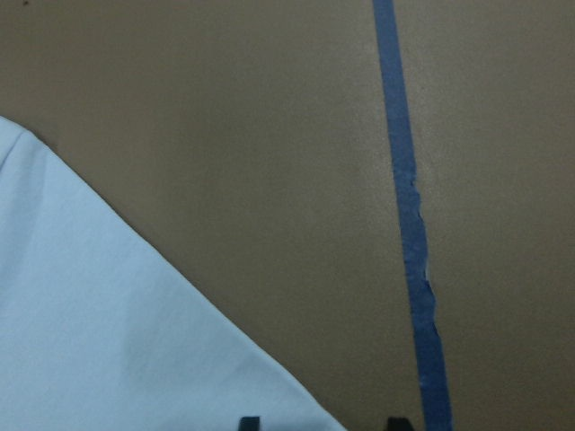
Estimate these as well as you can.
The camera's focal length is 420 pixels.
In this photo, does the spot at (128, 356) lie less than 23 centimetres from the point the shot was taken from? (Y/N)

Y

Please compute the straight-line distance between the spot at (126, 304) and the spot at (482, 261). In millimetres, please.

154

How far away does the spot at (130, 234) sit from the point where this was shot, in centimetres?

19.7

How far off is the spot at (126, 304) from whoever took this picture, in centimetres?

18.7

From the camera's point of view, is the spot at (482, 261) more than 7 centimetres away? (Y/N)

Y

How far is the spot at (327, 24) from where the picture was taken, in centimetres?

21.6

